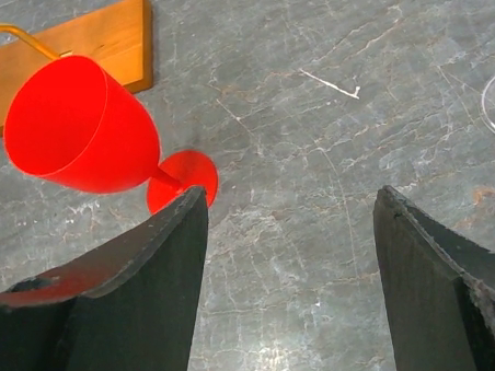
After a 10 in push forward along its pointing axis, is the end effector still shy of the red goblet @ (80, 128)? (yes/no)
no

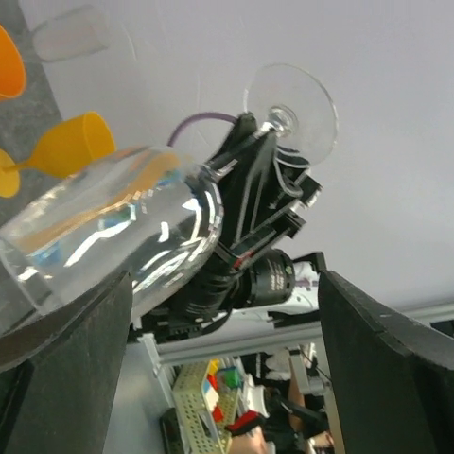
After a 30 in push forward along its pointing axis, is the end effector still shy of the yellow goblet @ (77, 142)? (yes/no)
no

